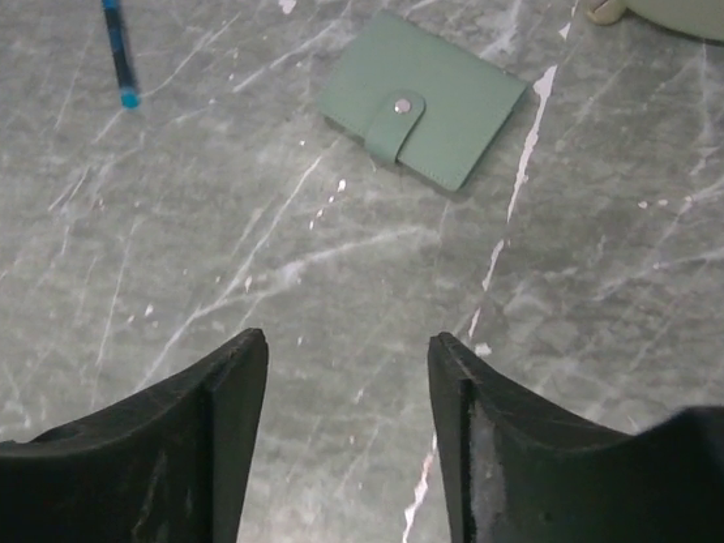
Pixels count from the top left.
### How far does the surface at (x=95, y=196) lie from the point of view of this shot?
34.4 cm.

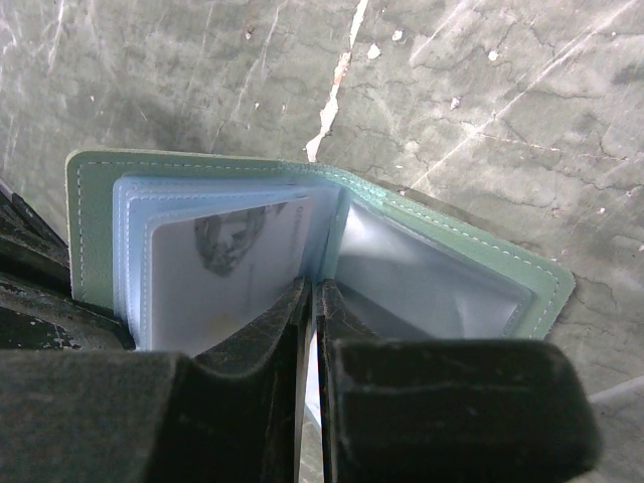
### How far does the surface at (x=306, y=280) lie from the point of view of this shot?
14.2 cm.

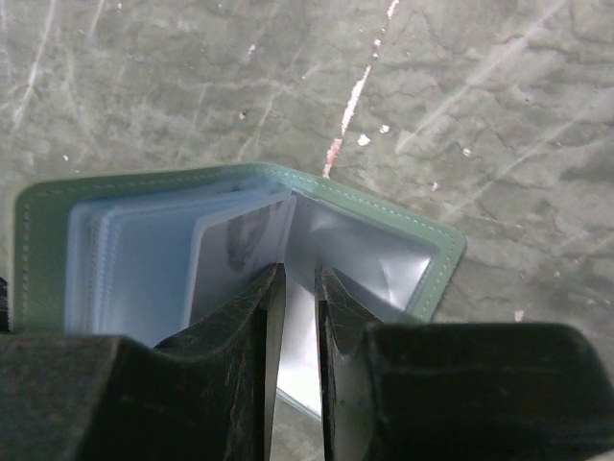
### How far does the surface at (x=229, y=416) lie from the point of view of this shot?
6.2 cm.

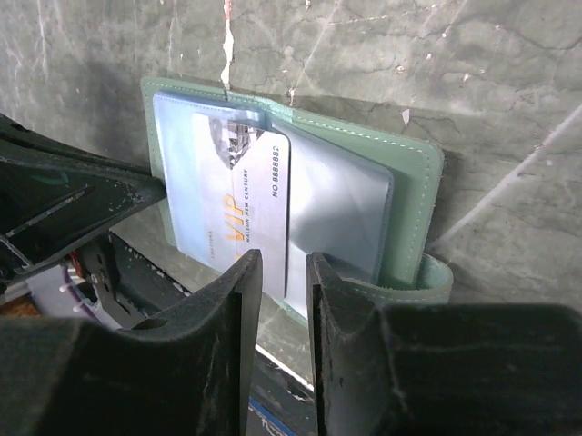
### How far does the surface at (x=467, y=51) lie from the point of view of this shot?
10.0 cm.

